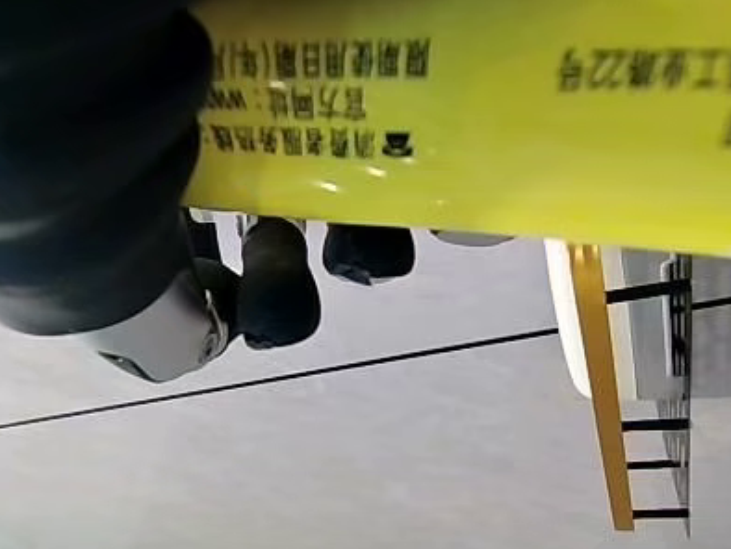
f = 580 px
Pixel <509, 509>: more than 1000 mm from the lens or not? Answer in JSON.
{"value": false}

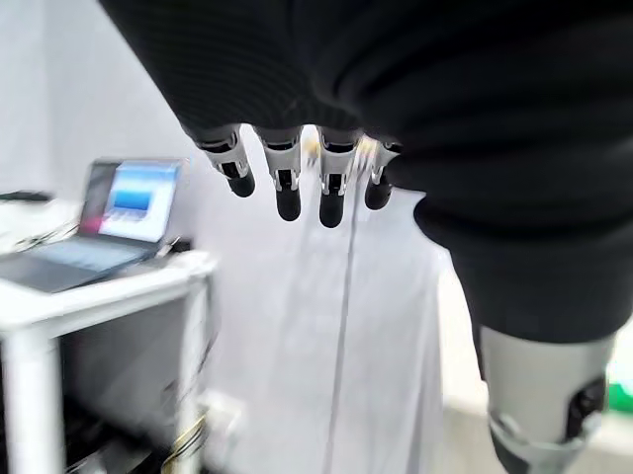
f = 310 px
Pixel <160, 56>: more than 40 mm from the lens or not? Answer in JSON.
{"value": true}

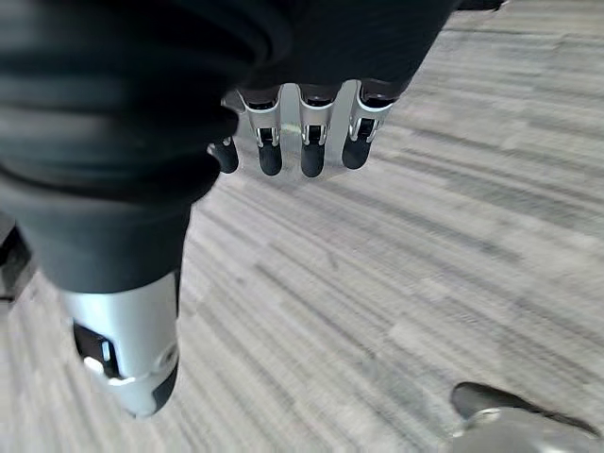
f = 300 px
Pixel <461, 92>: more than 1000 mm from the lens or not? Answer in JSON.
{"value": false}

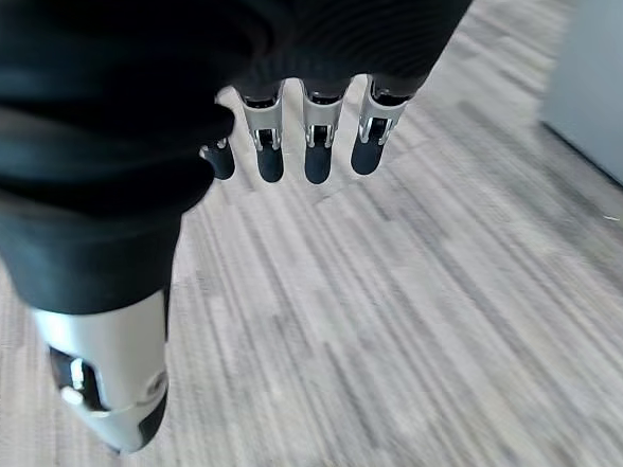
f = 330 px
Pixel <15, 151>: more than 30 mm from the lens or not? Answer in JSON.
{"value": true}

